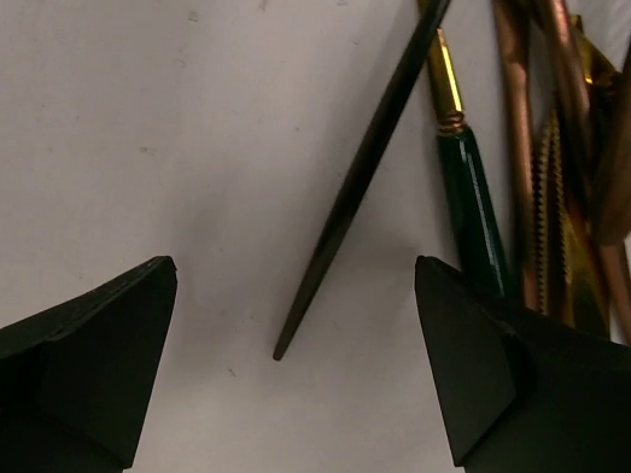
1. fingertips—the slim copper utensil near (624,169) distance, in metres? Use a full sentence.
Distance from the claw tips to the slim copper utensil near (624,169) is estimated at 0.093 m.
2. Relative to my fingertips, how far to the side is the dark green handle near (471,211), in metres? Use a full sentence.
Laterally, the dark green handle near (471,211) lies away from the gripper tips by 0.052 m to the right.
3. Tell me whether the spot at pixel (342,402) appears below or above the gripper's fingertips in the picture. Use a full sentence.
In the picture, the spot at pixel (342,402) is below the gripper's fingertips.
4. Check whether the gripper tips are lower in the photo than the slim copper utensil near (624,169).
Yes.
